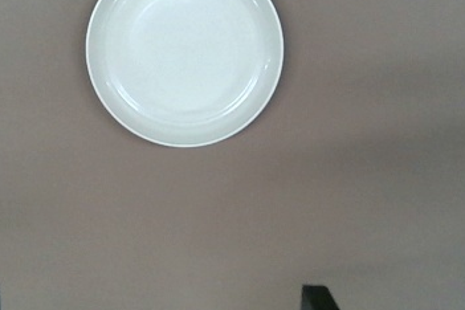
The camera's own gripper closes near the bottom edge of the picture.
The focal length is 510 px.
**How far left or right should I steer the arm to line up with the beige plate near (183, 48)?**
Approximately 9 millimetres right.

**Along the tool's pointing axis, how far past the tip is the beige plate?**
Approximately 380 millimetres.

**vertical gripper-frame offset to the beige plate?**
Move 80 millimetres up.

